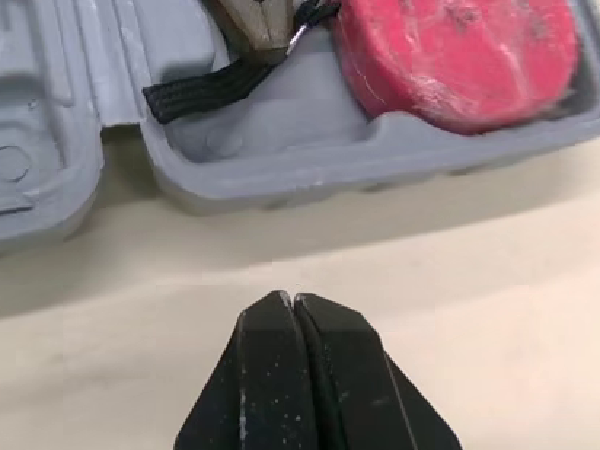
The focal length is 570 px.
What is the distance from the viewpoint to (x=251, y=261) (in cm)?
13.2

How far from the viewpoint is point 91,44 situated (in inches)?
4.54

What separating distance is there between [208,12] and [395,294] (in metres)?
0.08

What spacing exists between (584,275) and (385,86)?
0.247 ft

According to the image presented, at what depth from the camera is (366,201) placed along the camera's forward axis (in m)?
0.14

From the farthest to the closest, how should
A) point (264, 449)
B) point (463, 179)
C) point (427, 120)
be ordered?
point (463, 179) > point (427, 120) > point (264, 449)

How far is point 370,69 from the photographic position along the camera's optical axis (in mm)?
136

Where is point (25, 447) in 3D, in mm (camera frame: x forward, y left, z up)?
(106, 54, -44)

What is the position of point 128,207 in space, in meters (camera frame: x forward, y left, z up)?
(0.127, 0.038, 0.004)

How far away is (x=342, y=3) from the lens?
140mm

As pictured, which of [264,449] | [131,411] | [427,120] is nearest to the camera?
[264,449]

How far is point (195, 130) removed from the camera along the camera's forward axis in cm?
12.6

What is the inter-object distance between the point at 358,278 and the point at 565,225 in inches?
2.48

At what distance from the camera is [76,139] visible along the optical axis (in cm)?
10.6

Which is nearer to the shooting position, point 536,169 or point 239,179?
point 239,179

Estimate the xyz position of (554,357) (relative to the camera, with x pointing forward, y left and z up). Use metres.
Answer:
(0.147, -0.063, -0.033)

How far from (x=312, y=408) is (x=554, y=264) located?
4.44 inches

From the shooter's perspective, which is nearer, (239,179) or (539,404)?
(239,179)

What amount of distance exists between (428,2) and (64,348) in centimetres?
11.3

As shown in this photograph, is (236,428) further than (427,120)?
No

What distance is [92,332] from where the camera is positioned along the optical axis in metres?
0.12

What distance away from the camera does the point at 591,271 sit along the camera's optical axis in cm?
15.9

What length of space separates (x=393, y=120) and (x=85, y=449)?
0.316ft
